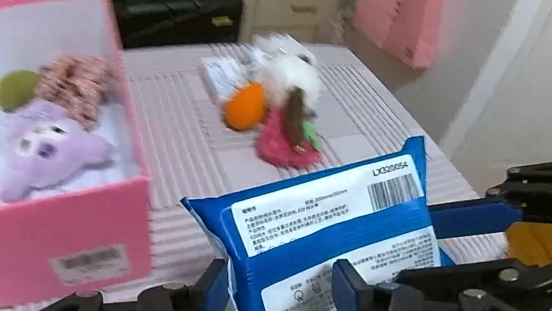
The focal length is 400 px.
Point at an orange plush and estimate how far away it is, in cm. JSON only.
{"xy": [244, 106], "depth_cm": 38.9}
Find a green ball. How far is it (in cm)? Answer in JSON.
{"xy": [16, 90], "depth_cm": 33.6}
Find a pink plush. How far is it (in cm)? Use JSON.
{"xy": [286, 147], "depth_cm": 36.7}
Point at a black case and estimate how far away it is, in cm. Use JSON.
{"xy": [181, 12], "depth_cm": 89.5}
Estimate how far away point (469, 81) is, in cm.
91.4
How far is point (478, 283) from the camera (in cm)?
13.2
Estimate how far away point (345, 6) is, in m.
1.35
